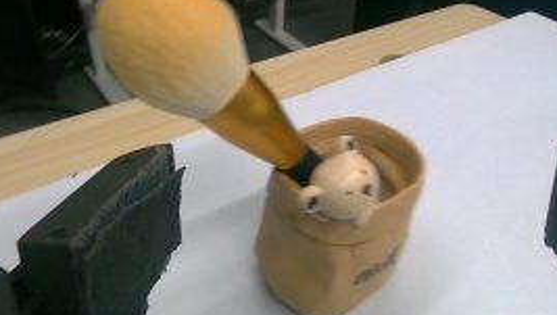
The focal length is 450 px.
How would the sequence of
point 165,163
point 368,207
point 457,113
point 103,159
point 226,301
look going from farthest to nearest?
point 457,113 → point 103,159 → point 226,301 → point 368,207 → point 165,163

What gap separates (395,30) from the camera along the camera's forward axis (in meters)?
0.568

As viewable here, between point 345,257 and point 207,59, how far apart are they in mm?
109

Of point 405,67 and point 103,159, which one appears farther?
point 405,67

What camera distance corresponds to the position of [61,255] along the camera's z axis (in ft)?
0.212

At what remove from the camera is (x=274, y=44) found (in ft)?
6.333

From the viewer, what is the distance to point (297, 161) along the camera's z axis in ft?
0.662

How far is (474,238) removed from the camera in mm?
285

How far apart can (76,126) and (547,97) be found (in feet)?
1.429

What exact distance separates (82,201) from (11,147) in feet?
1.131

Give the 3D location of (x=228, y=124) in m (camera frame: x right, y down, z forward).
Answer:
(-0.019, -0.013, 0.182)

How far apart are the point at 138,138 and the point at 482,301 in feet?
0.911

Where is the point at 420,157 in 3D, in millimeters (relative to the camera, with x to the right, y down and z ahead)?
(72, 0, 225)

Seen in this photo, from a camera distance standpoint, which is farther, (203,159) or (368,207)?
(203,159)

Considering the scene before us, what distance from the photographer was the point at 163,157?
9.3cm

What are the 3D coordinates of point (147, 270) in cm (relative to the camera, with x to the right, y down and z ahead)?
(-2.4, 2.0, 8.6)

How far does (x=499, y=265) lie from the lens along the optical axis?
26.9 cm

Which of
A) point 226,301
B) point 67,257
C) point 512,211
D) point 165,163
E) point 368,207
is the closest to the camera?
point 67,257

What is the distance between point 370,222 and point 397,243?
0.039 meters

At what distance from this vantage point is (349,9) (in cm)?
226.6

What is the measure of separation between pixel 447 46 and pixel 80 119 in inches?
15.00

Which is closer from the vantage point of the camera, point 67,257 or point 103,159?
point 67,257

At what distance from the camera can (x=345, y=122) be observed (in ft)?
0.814
